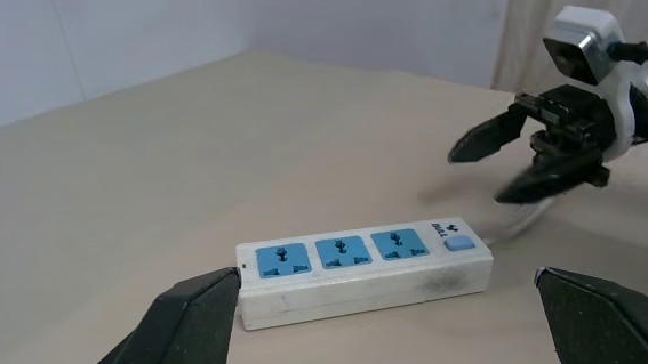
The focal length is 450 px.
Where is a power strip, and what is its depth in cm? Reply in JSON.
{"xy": [314, 276], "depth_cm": 28.8}
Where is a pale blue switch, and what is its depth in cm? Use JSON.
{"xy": [456, 242], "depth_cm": 31.6}
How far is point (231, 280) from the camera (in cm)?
9.7
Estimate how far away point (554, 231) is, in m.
0.395
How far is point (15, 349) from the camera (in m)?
0.273
